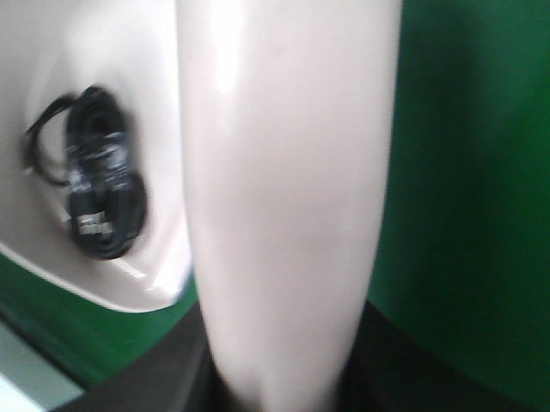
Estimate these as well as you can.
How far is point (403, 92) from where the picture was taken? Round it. 26 centimeters, roughly.
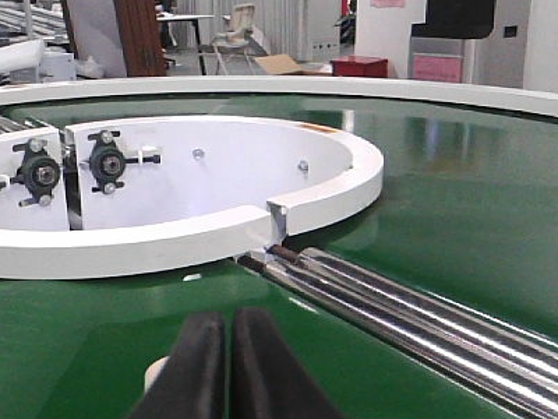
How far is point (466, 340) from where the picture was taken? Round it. 53 centimeters, roughly.
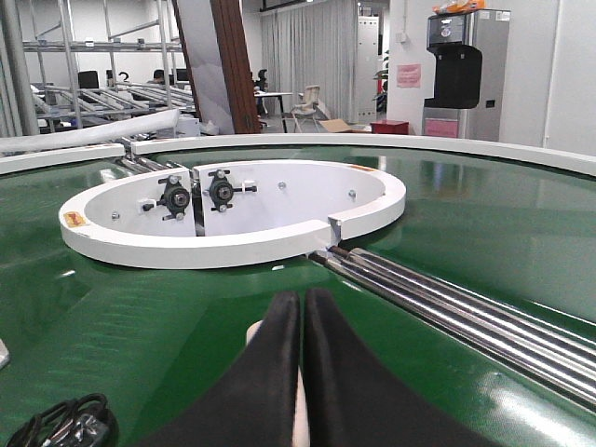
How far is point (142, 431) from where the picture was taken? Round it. 36 centimeters, roughly.
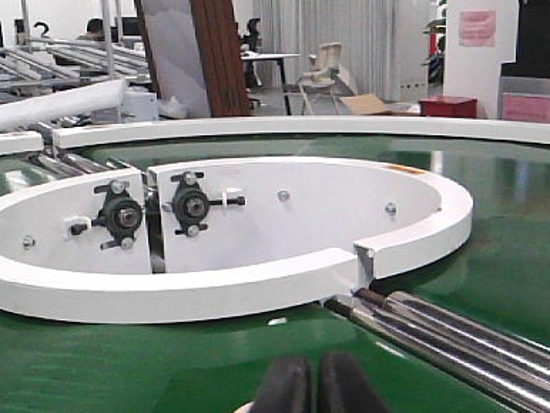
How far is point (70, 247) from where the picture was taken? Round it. 102 centimeters, roughly.
